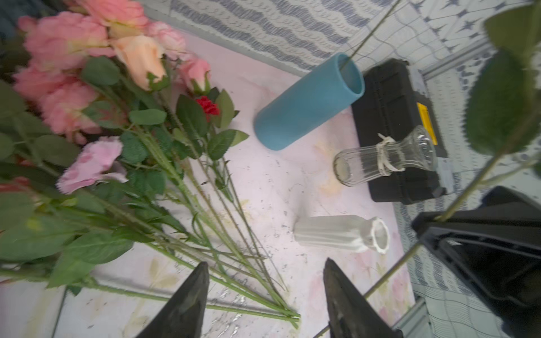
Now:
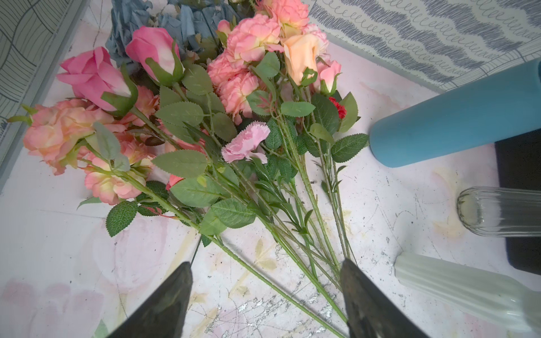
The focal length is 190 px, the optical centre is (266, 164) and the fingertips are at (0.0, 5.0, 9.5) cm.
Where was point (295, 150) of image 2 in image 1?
[165, 158]
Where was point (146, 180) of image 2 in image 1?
out of view
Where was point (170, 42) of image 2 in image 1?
out of view
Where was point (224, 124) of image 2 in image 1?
[59, 147]
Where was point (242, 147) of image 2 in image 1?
[80, 172]
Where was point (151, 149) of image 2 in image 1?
out of view
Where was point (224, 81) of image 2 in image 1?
[43, 95]
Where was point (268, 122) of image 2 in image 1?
[122, 135]
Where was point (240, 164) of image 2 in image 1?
[102, 187]
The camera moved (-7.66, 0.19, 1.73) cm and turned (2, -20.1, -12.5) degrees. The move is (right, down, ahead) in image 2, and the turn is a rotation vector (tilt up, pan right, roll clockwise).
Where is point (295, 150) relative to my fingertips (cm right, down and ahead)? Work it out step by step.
Same point in image 1: (165, 158)
Lens distortion: small
With the camera's turn undone = (165, 158) rotated by (-2, 20.1, 12.5) degrees = (242, 152)
Disparity in x = 242 - 295 = -53 px
Pixels from centre = 242 - 266 = -24 px
Depth = (focal length * move right - pixels from centre * move ahead) / disparity = (190 * (-7.66) - (-24) * 1.73) / (-53) = (-1455.4 - (-41.52)) / (-53) = -1413.88 / (-53) = 26.7 cm
Right of the camera ≈ 4.1 cm
Down from the camera ≈ -1.8 cm
From the fingertips = (right, down, depth) - fingertips = (4.1, -1.8, 26.7) - (0.0, 5.0, 9.5) = (4.1, -6.8, 17.2) cm
Between the fingers? no
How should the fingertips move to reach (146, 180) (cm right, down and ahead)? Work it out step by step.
Same point in image 1: out of view, so can't triangulate
Depth by eye ≈ 26.8 cm
Right of the camera = (x - centre x) * depth / focal length = (146 - 266) * 26.8 / 190 = -16.9 cm
Down from the camera = (y - centre y) * depth / focal length = (180 - 164) * 26.8 / 190 = 2.3 cm
From the fingertips = (right, down, depth) - fingertips = (-16.9, 2.3, 26.8) - (0.0, 5.0, 9.5) = (-16.9, -2.7, 17.3) cm
Between the fingers? no
